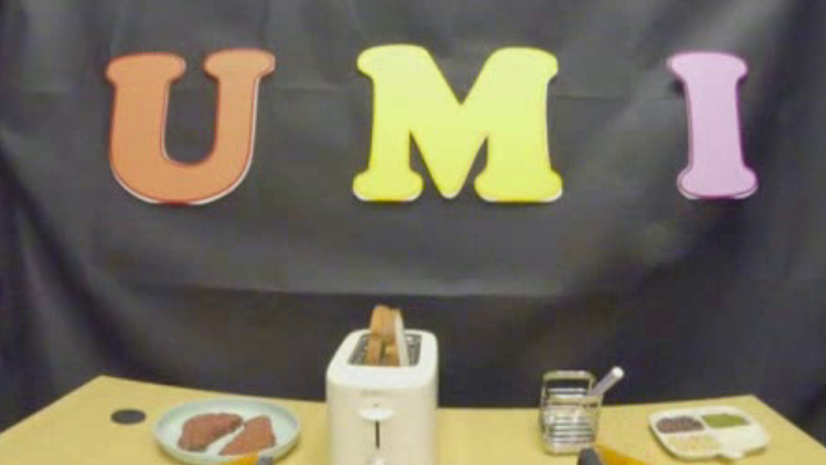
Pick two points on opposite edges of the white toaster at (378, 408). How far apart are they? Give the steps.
Real span: about 11.9 cm
Edge pixels: (328, 408), (436, 408)
Span in pixels = 436 - 328 = 108 px
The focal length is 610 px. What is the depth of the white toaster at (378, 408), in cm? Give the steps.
Distance from the camera = focal length * real span / span in pixels = 610 * 11.9 / 108 = 67.2 cm
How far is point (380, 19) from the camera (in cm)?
101.3
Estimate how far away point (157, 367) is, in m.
1.01
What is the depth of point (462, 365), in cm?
99.2
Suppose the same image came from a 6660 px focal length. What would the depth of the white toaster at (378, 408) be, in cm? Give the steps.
Distance from the camera = focal length * real span / span in pixels = 6660 * 11.9 / 108 = 733.8 cm
